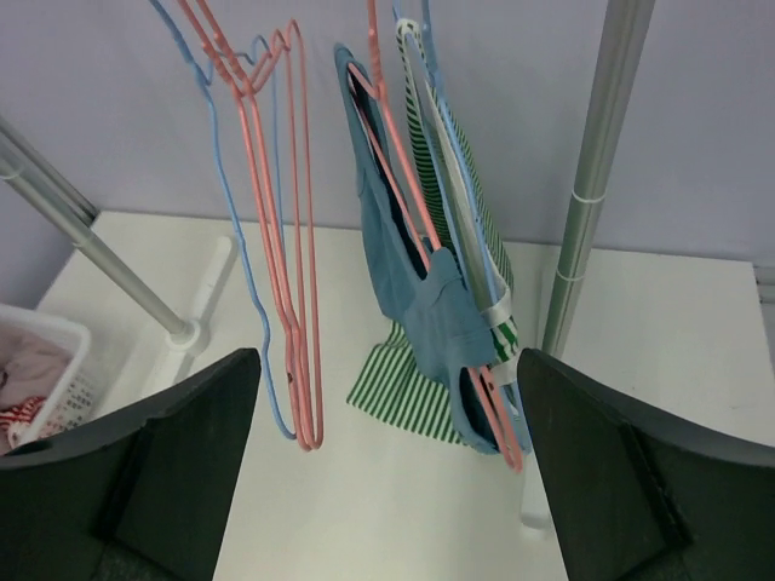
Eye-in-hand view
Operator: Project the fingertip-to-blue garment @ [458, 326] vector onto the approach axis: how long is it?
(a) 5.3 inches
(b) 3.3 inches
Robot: (b) 3.3 inches
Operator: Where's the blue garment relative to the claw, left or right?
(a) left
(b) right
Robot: (b) right
